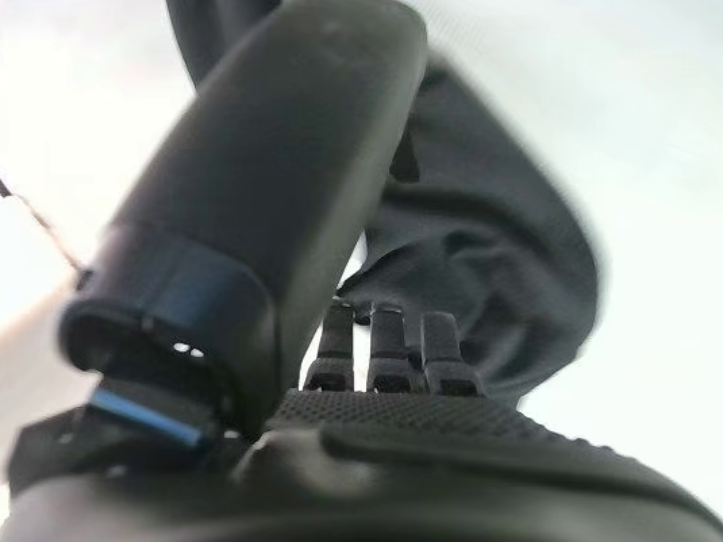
What distance separates the dark cloth seen at column 503, row 238 from the point at column 461, row 160?
0.063 m

Give the depth of the dark cloth seen at column 503, row 238 relative to the camera.
0.304 m

What is the direct line distance between the point at column 423, row 149 and the point at column 561, row 238?
0.115 m

Where along the depth axis is the point at column 461, row 160, counting from the camera?
0.297 m

